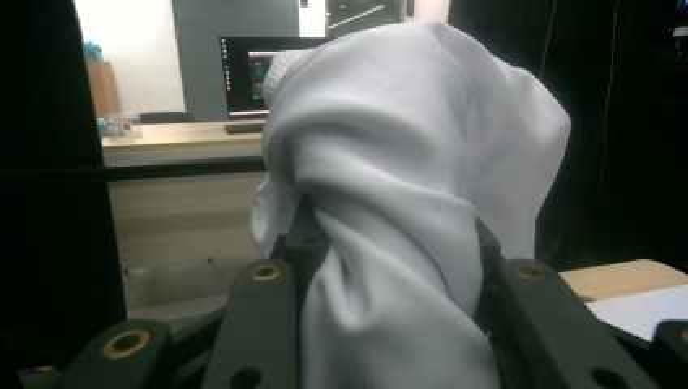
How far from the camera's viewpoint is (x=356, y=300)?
0.239 feet

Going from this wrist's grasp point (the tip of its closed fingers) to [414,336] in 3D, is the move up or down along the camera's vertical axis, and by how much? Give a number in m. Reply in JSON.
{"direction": "down", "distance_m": 0.020}

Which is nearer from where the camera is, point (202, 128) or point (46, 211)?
point (46, 211)

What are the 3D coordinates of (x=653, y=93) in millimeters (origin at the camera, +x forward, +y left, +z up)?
(1272, -1123, 370)

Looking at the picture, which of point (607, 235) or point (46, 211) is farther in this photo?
point (607, 235)

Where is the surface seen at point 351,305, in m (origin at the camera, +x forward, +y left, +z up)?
(0.072, -0.001, -0.023)

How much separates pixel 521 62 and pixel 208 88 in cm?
338.8

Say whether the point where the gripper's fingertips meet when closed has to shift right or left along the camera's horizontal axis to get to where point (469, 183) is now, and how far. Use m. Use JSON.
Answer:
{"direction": "right", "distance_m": 0.023}

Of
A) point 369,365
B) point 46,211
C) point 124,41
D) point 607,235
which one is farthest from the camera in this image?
point 124,41

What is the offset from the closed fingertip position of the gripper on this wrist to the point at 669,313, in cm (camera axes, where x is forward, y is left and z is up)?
(37.9, -44.7, -16.0)

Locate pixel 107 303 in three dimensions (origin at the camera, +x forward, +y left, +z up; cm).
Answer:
(104.1, 70.5, -32.5)

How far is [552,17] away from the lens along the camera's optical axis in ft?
4.067

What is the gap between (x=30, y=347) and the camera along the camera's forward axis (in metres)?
0.981

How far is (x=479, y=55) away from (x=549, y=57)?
1474 millimetres

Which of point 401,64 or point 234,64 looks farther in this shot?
point 234,64

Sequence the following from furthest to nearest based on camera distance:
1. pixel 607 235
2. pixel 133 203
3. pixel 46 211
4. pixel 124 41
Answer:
pixel 124 41, pixel 607 235, pixel 133 203, pixel 46 211

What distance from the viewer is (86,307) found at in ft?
3.369

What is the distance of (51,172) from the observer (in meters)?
0.846

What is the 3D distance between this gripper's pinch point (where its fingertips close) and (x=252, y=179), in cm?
133.8

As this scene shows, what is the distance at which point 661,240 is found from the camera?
1.358m

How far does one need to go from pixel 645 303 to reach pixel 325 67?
2.097ft

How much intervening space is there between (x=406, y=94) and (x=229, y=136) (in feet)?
4.532

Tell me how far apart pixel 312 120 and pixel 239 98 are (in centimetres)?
163.0

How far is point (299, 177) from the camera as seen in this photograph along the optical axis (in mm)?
87

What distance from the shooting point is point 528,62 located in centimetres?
135.8

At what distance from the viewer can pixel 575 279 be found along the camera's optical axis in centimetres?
60.3

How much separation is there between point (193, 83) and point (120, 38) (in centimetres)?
76.1
